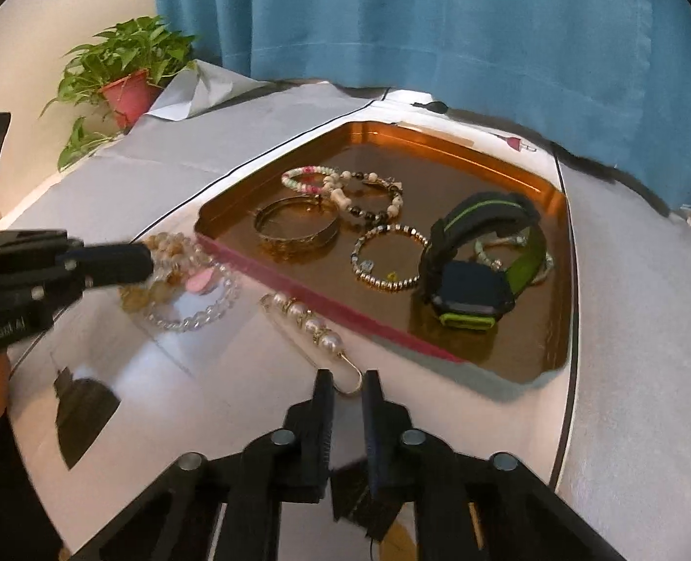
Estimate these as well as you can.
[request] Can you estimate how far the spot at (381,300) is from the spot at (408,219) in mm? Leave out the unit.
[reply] 83
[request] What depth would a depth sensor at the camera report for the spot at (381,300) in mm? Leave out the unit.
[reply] 161
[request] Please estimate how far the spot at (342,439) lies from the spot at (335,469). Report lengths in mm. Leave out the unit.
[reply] 13
